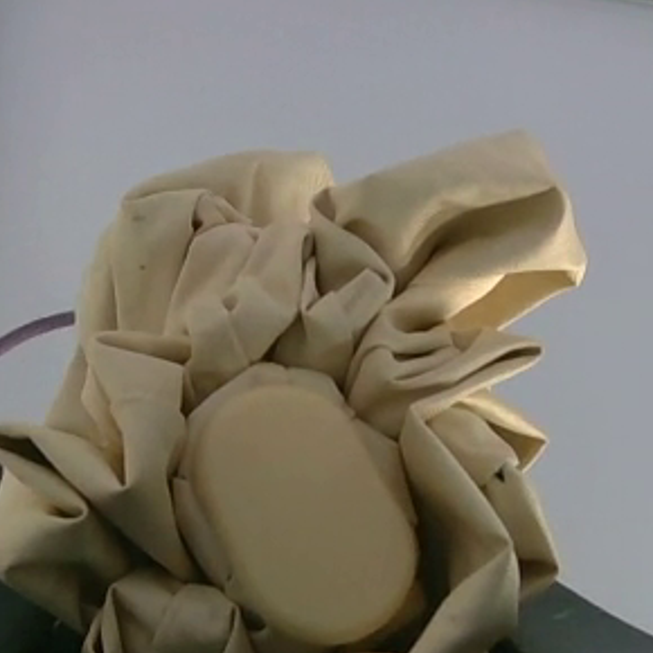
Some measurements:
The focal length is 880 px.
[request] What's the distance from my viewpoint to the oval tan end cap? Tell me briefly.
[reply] The camera sees the oval tan end cap at a depth of 8.4 centimeters.
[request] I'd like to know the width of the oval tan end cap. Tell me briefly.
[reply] The breadth of the oval tan end cap is about 1.7 centimeters.
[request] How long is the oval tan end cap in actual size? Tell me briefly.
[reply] The actual length of the oval tan end cap is close to 2.6 centimeters.
